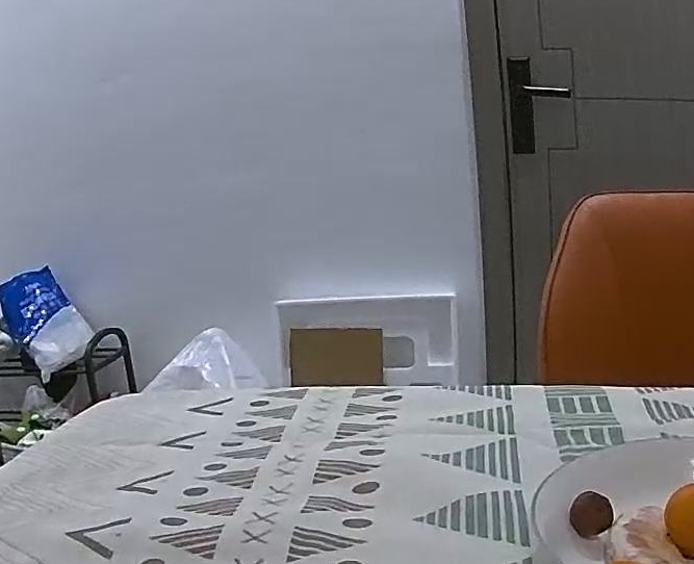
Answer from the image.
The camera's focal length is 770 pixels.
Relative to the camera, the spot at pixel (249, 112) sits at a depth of 7 feet.
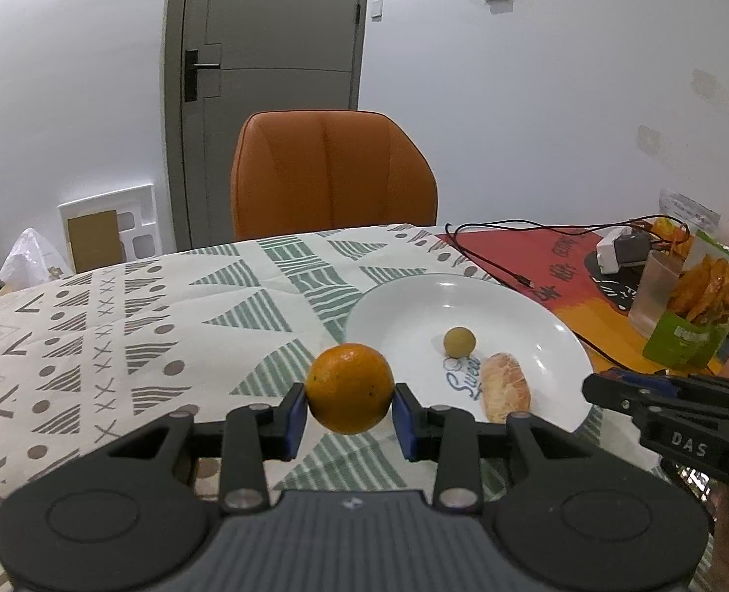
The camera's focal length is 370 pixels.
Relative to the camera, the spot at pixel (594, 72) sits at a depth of 2 feet.
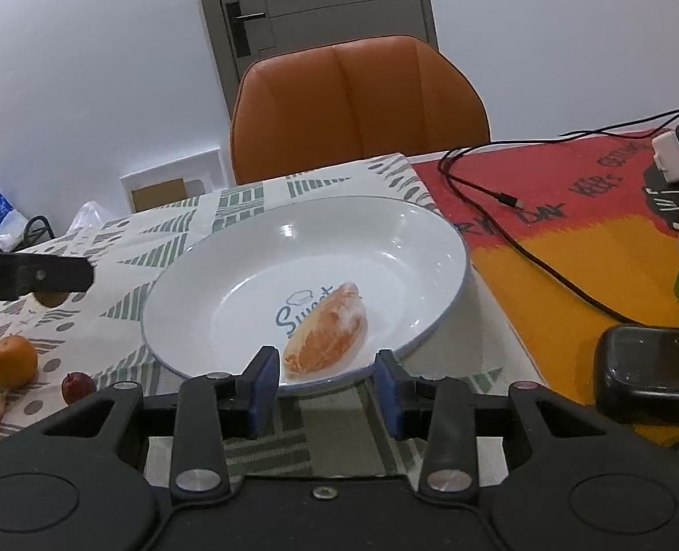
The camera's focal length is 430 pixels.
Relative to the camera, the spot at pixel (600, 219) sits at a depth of 1 foot.
